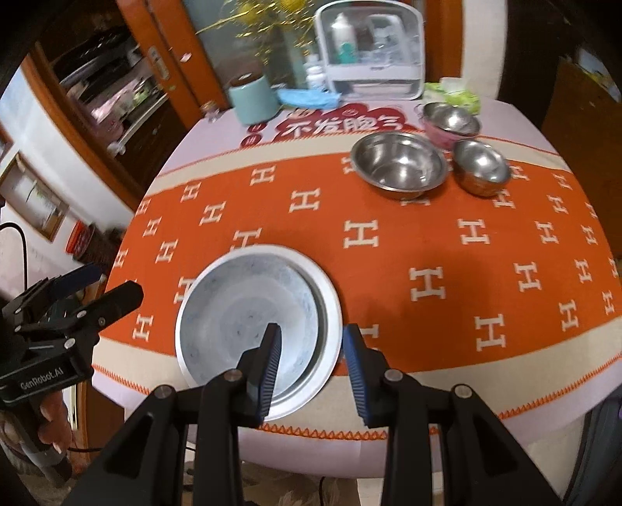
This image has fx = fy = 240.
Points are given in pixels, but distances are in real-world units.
[INFO] direct distance the spot at 231,348–the spot at 398,348: 19.8 cm
[INFO] the spot at 163,144 depth value: 128.0 cm
[INFO] the spot at 231,348 depth: 26.7 cm
[INFO] depth of the spot at 471,256: 27.4 cm
[INFO] the spot at 257,440 to the spot at 163,144 straight line: 181.3 cm
[INFO] spatial distance the spot at 297,253 to the spot at 471,256: 23.9 cm
[INFO] the spot at 398,348 depth estimate: 24.6 cm
[INFO] closer to camera (the spot at 257,440 vs the spot at 362,128): The spot at 257,440
